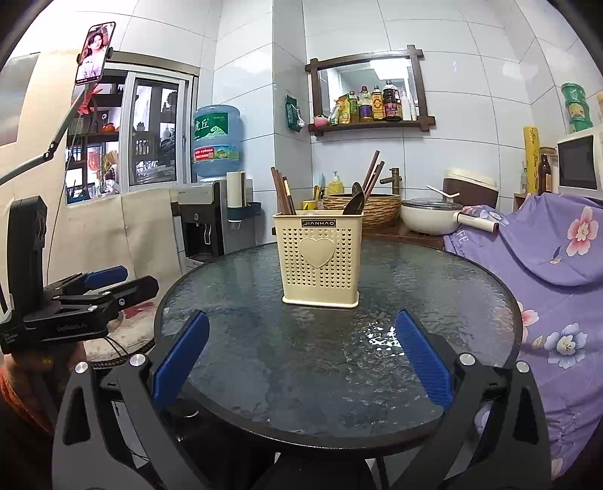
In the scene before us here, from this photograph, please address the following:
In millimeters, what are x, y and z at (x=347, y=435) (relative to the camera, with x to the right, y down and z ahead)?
(41, 170, 151)

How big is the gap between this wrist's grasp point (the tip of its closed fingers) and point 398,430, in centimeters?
16.1

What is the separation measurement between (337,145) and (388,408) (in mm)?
1426

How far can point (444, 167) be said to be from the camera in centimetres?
107.5

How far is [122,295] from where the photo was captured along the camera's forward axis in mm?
128

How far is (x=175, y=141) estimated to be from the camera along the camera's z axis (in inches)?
45.14

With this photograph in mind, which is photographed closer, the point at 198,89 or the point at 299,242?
the point at 299,242

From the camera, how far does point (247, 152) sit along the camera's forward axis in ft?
3.957

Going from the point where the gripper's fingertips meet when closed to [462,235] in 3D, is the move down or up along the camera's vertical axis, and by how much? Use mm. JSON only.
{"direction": "up", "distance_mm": 67}

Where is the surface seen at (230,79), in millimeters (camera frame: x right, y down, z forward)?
(-453, -1040, 1153)

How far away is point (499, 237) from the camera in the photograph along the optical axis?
1.965ft

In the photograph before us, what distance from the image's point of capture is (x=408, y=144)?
1148 millimetres

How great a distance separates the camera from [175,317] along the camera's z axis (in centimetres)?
35.6

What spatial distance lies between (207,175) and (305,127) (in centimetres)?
69.6

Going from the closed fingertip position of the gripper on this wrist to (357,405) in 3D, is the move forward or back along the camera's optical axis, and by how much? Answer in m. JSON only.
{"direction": "forward", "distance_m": 0.056}

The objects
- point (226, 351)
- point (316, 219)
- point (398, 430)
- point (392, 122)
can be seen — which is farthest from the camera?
point (392, 122)

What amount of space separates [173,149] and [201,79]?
52.6 cm

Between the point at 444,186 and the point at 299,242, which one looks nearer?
the point at 299,242

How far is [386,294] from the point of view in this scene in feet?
1.376

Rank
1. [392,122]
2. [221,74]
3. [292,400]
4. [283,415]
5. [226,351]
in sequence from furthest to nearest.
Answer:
[221,74], [392,122], [226,351], [292,400], [283,415]

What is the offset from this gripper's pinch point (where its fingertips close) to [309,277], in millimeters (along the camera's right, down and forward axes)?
(12, 20, 258)

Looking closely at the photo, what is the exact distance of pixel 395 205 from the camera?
0.990 metres

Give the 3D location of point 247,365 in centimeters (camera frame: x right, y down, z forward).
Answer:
(-6.6, 15.0, 25.3)

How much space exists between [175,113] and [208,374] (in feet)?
4.806

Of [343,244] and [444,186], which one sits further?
[444,186]

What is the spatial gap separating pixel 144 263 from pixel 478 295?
1.361 metres

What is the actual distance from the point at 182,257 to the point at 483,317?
1.382m
